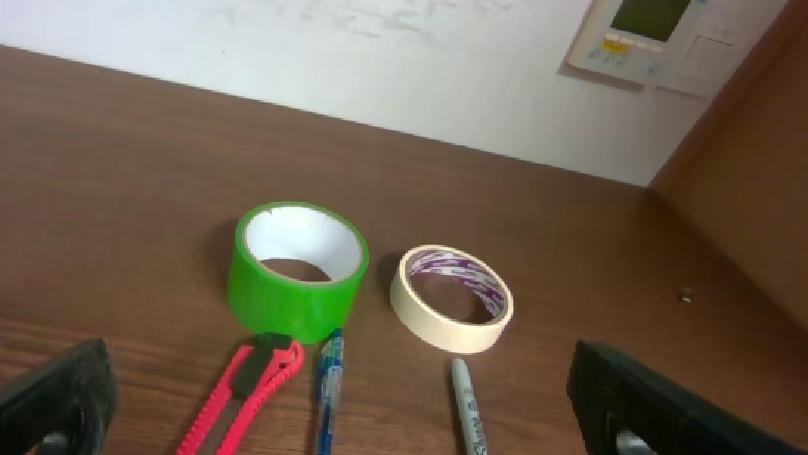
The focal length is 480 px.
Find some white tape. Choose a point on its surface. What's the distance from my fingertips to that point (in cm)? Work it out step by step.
Where the fingertips would meet: at (344, 364), depth: about 9.5 cm
White tape: at (463, 337), depth: about 33.1 cm
Forward = object depth - fingertip depth = 33.1 - 9.5 = 23.6 cm
Right of the fingertips: about 8.1 cm
Down from the fingertips: about 6.9 cm
Distance = sqrt(forward^2 + right^2 + down^2) = sqrt(23.6^2 + 8.1^2 + 6.9^2) = 25.9 cm
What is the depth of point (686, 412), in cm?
6.5
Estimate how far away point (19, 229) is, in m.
0.329
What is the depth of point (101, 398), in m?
0.090
